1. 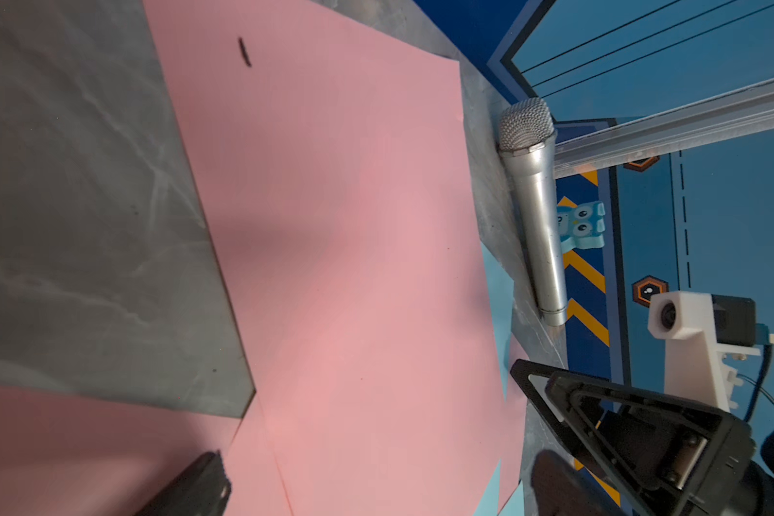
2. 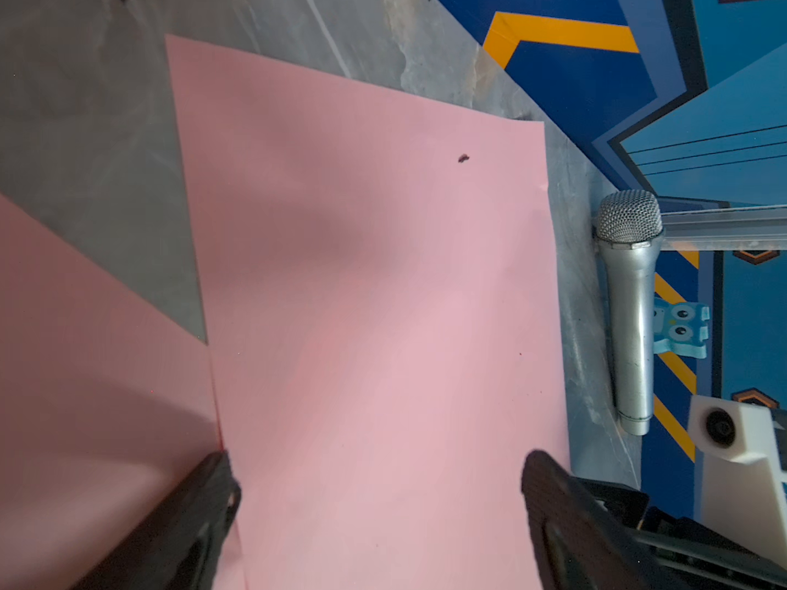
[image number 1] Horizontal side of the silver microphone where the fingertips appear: left
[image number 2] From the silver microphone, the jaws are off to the left as seen in the photo.
